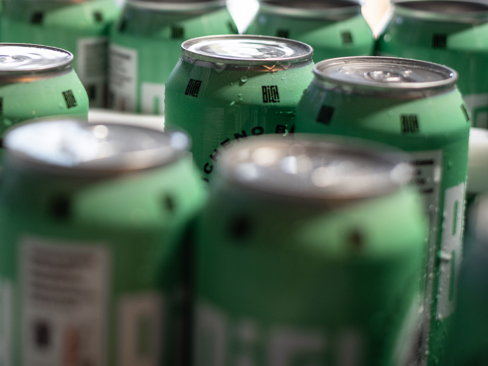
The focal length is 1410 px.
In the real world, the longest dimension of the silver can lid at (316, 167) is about 62 mm.
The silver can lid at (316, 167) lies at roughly 457 mm from the camera.
